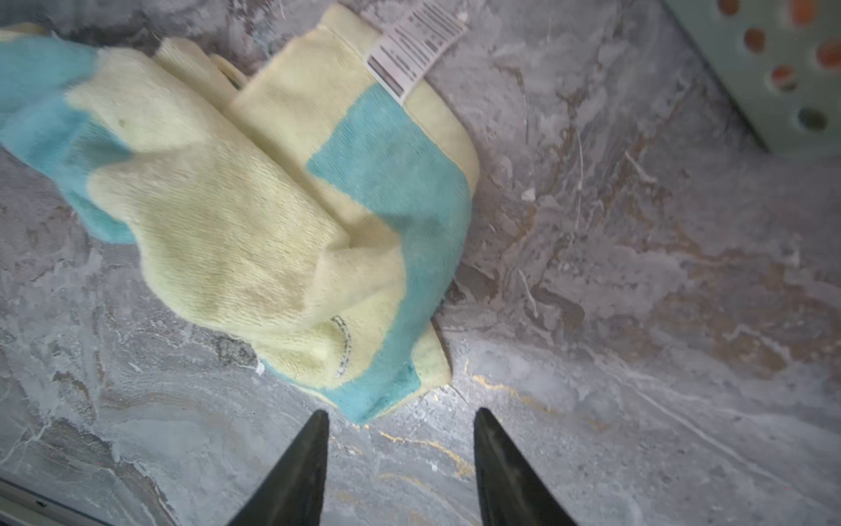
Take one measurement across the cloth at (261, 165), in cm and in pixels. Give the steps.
Physical size ≈ 14.7 cm
Endpoints: (149, 286), (362, 59)
Size in pixels = √((362 − 149)² + (286 − 59)²) = 311 px
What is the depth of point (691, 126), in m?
0.121
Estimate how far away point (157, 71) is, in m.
0.140
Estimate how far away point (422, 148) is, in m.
0.149
